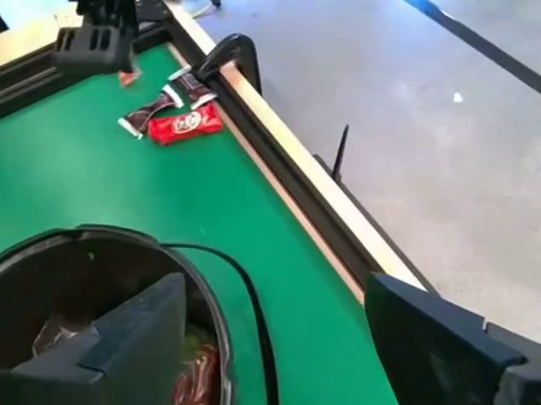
If a crop mistakenly cut the red wrapper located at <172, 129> out of the photo, which half was removed, right or left? Answer: left
Suppose the gripper grabbed at its current spot and missed the red wrapper; from the camera's view, was the red wrapper to the left or right of the miss? Answer: left
If you stood where the camera is, facing the same way, which way, left or right, would you turn your head to look straight at the black bucket located at <74, 270>? Answer: left
